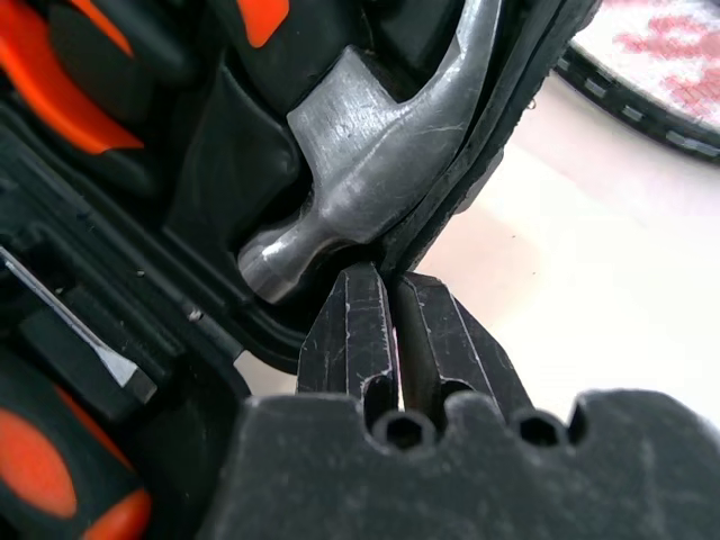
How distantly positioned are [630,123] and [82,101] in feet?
0.982

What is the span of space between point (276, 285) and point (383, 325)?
0.155ft

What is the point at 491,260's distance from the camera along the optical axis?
207 mm

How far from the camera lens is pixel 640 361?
0.637 feet

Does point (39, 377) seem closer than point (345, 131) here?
No

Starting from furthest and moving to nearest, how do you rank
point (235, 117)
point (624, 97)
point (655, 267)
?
1. point (624, 97)
2. point (655, 267)
3. point (235, 117)

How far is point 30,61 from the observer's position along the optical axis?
13.4cm

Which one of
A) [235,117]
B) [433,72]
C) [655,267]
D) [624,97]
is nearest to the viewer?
[433,72]

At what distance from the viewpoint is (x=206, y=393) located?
0.130 metres

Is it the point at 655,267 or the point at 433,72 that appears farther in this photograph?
the point at 655,267

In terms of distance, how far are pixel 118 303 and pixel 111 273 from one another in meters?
0.011

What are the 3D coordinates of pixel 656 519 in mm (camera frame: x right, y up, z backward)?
(28, -23, -41)

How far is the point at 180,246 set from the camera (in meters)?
0.142

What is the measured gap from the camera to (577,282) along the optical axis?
0.692 feet

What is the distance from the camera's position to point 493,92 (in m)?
0.082

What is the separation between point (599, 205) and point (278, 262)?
0.208 metres

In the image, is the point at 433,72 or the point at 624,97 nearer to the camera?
the point at 433,72

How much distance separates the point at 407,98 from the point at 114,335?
10.8cm

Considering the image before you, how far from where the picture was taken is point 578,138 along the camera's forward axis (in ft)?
0.910

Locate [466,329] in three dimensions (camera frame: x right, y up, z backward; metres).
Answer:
(0.019, -0.011, -0.076)

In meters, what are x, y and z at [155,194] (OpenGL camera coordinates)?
(-0.063, 0.023, -0.141)

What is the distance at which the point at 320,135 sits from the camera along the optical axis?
0.325ft

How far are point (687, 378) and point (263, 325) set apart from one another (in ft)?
0.609
